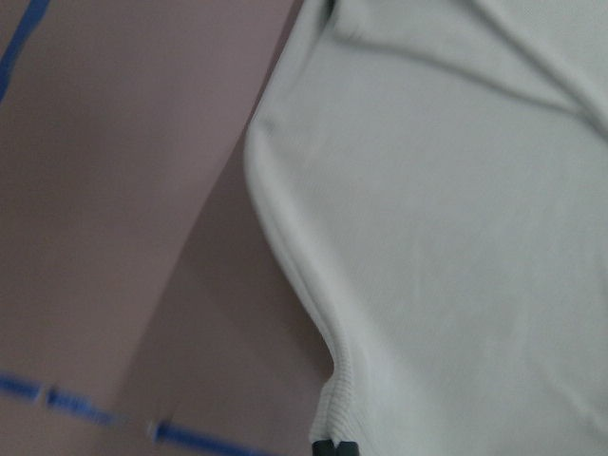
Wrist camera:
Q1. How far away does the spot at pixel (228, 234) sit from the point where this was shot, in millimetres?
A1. Estimated at 302 millimetres.

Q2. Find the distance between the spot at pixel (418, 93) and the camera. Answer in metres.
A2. Approximately 0.342 metres.

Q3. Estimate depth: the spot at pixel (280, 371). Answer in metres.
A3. It's roughly 0.311 metres from the lens.

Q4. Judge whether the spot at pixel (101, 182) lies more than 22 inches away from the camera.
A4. no

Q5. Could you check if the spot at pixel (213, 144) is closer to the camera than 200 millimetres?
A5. no

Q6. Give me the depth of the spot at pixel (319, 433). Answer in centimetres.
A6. Close to 17.5 centimetres.

